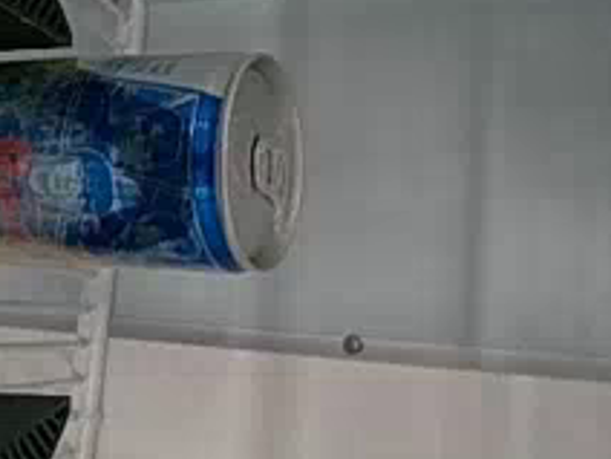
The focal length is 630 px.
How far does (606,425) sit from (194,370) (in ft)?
0.585

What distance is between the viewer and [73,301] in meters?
0.322

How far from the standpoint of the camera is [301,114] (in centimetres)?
32.3

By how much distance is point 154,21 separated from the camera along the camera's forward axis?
0.347 meters

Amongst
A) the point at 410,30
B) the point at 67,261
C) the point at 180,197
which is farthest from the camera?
the point at 410,30

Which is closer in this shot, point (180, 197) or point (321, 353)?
point (180, 197)

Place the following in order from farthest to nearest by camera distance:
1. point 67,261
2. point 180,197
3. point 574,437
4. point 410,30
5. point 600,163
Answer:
point 410,30, point 600,163, point 574,437, point 67,261, point 180,197

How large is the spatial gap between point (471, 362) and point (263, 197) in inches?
6.86

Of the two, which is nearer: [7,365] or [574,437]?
[574,437]

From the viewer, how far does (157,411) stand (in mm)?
299

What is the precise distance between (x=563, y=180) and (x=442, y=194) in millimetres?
54

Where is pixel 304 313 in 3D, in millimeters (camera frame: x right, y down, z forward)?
(-1, 41, 308)

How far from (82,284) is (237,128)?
21.8 cm

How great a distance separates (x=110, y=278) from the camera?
0.316m

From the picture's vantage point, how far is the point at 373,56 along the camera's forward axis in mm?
316

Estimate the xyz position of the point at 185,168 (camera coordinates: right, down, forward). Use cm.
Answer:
(-2.4, -1.2, 12.7)

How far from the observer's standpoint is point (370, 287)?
30.2cm

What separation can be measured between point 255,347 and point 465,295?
0.342ft

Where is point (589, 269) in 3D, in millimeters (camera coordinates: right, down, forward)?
(125, 18, 277)

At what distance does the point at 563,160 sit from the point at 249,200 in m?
0.199

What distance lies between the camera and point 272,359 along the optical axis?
0.289m

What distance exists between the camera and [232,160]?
128 millimetres

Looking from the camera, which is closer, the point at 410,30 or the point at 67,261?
the point at 67,261
